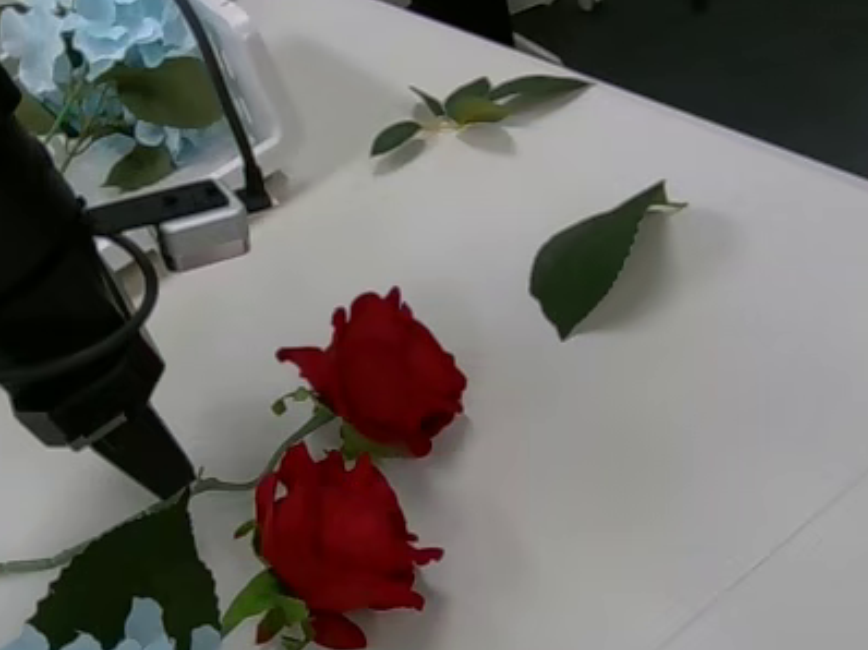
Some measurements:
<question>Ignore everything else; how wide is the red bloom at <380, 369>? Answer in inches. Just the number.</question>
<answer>3.0</answer>
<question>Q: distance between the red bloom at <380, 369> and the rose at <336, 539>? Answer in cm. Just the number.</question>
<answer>9.3</answer>
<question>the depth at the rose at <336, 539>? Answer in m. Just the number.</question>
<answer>0.340</answer>
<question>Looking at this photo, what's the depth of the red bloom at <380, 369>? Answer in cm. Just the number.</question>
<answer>40.1</answer>
